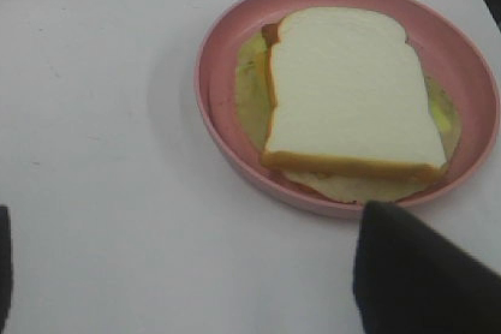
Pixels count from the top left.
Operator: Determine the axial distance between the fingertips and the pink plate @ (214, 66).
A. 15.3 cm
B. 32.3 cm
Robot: B. 32.3 cm
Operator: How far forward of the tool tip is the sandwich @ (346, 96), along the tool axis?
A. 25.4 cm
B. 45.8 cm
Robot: A. 25.4 cm
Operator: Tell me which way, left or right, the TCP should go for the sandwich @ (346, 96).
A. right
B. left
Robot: A. right
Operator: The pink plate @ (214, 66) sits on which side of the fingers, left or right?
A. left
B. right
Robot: B. right
